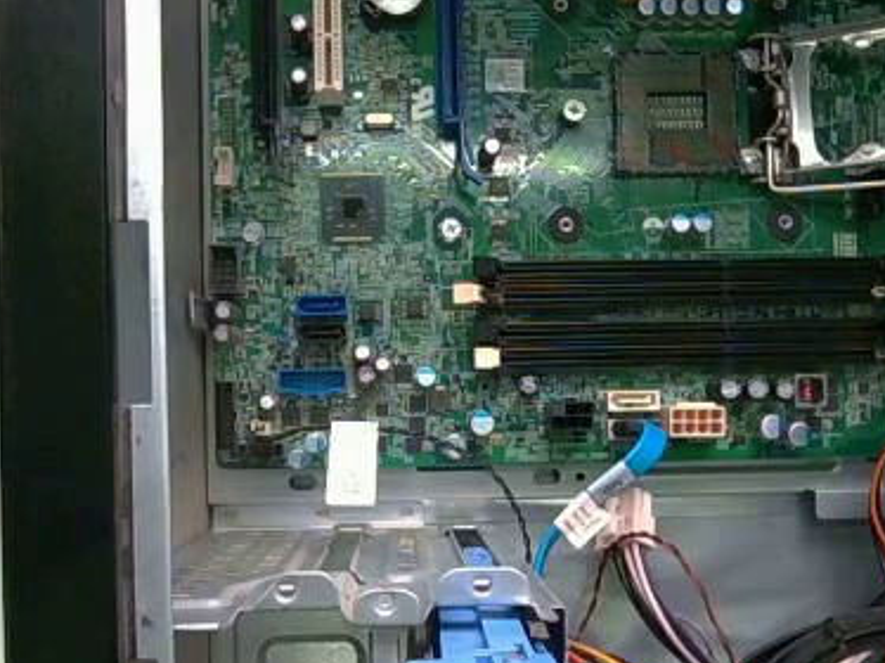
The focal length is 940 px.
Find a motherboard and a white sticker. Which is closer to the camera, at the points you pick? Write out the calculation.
Motherboard: pixel (507, 233), depth ~ 31.7 cm
White sticker: pixel (356, 439), depth ~ 26.1 cm
Depths: 26.1 < 31.7
Answer: white sticker
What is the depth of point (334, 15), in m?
0.305
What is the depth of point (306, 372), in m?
0.312
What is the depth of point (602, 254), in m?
0.319
